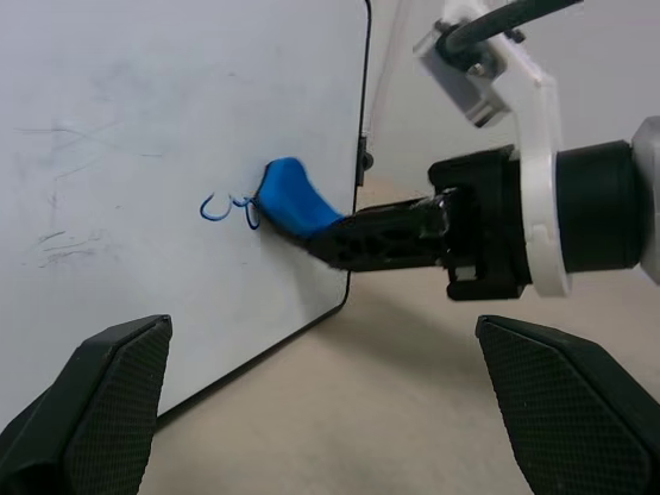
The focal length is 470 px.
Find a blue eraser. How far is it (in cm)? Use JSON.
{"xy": [288, 201], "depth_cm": 21.8}
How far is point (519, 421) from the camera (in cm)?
8.7
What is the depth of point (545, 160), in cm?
16.0
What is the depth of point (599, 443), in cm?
6.6
